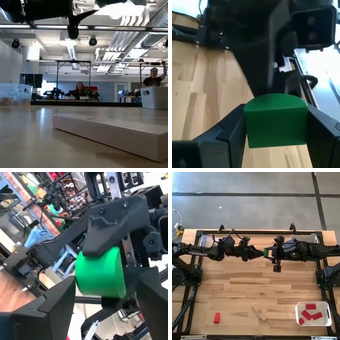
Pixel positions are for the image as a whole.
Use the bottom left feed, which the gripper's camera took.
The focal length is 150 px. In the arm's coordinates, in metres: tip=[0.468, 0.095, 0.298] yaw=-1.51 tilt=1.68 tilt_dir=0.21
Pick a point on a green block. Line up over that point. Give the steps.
Green block: at (101, 273)
Where the gripper would land: (91, 296)
Gap right in the picture ~ -0.010 m (measured in the arm's xy plane; from this camera angle, the point appears right of the landing spot)
Gap up in the picture ~ -0.003 m
Picture right, in the arm's axes = (cos(yaw), sin(yaw)) = (cos(-1.51), sin(-1.51)) = (0.061, -0.998)
Picture up, in the arm's axes = (-sin(yaw), cos(yaw)) = (0.998, 0.061)
Move = gap right * picture right + gap up * picture up = -0.010 * (0.061, -0.998) + (-0.003) * (0.998, 0.061) = (-0.004, 0.010) m
New position = tip + move = (0.468, 0.095) + (-0.004, 0.010) = (0.464, 0.105) m
Distance to move = sqrt((-0.004)**2 + 0.010**2) = 0.011 m
Already lined up (within 0.02 m)? 0.011 < 0.02, so yes
